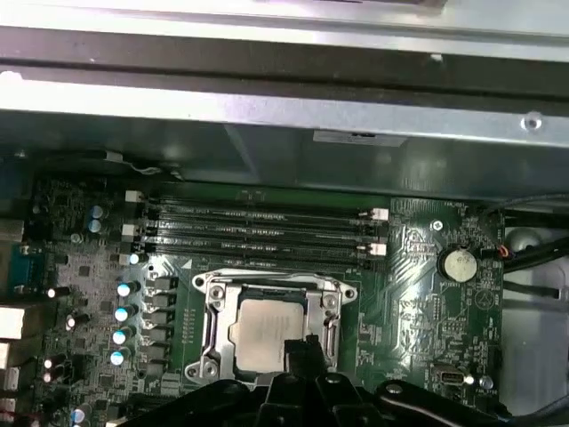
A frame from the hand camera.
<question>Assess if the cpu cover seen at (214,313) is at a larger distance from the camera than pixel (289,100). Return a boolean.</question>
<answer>true</answer>
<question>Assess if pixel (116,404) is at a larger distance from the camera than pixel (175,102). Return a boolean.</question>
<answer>true</answer>
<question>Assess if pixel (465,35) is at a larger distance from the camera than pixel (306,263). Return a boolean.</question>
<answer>false</answer>
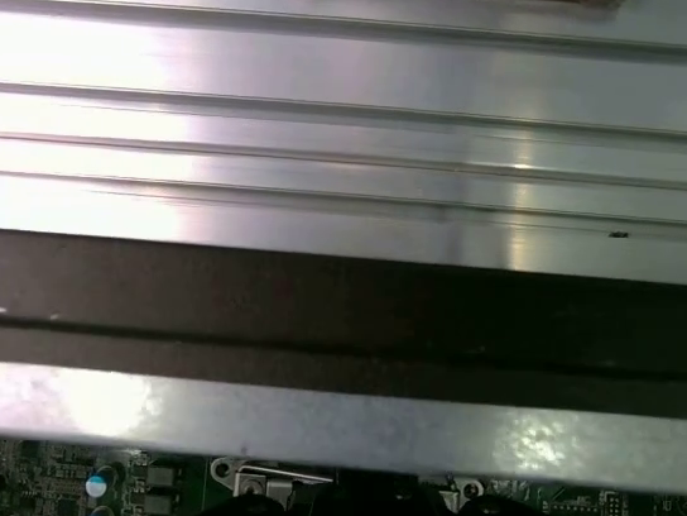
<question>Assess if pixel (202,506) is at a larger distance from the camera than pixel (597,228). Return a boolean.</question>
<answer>false</answer>
